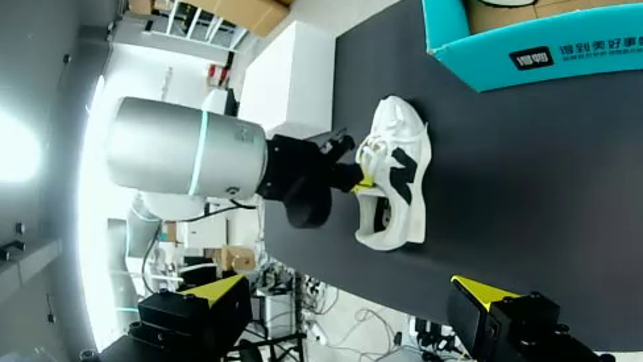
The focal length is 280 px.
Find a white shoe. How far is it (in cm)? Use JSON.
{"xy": [394, 155], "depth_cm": 47.2}
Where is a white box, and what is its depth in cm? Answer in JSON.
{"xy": [289, 82], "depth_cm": 64.4}
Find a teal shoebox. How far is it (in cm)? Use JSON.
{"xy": [569, 37], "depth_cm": 21.5}
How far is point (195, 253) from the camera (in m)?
3.990
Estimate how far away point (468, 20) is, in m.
0.430
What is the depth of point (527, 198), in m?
0.357
